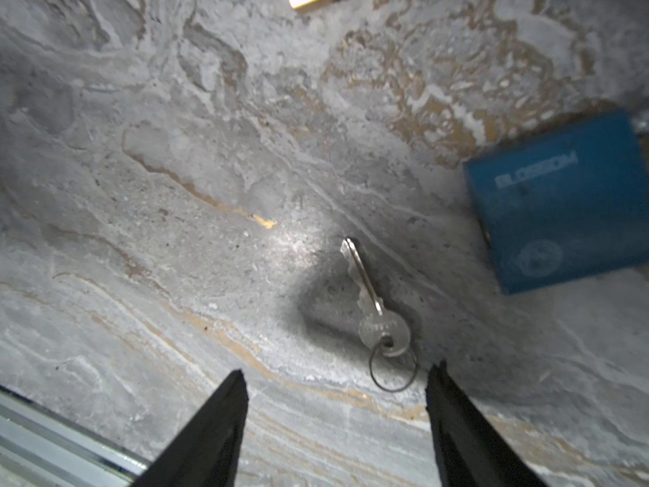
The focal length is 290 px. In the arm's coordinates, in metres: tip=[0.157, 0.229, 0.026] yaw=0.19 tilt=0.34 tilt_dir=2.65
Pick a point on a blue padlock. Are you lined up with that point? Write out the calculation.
Blue padlock: pixel (564, 204)
Where the gripper would land: (346, 348)
Error right in the picture ≈ 0.057 m
Error up in the picture ≈ 0.059 m
Picture right, in the arm's axes = (cos(yaw), sin(yaw)) = (cos(0.19), sin(0.19)) = (0.982, 0.189)
Picture up, in the arm's axes = (-sin(yaw), cos(yaw)) = (-0.189, 0.982)
Move = error right · picture right + error up · picture up = 0.057 · (0.982, 0.189) + 0.059 · (-0.189, 0.982) = (0.045, 0.069) m
Target = tip + move = (0.157, 0.229) + (0.045, 0.069) = (0.202, 0.298) m
Length of the move = √(0.045² + 0.069²) = 0.082 m
Lined up (within 0.02 m)? 0.082 ≥ 0.02, so no
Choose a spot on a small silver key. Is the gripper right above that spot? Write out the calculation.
Small silver key: pixel (374, 311)
Where the gripper would land: (346, 348)
Error right in the picture ≈ 0.010 m
Error up in the picture ≈ 0.017 m
Picture right, in the arm's axes = (cos(yaw), sin(yaw)) = (cos(0.19), sin(0.19)) = (0.982, 0.189)
Picture up, in the arm's axes = (-sin(yaw), cos(yaw)) = (-0.189, 0.982)
Move = error right · picture right + error up · picture up = 0.010 · (0.982, 0.189) + 0.017 · (-0.189, 0.982) = (0.007, 0.019) m
Target = tip + move = (0.157, 0.229) + (0.007, 0.019) = (0.164, 0.248) m
Length of the move = √(0.007² + 0.019²) = 0.02025 m
Lined up (within 0.02 m)? 0.02025 ≥ 0.02, so no
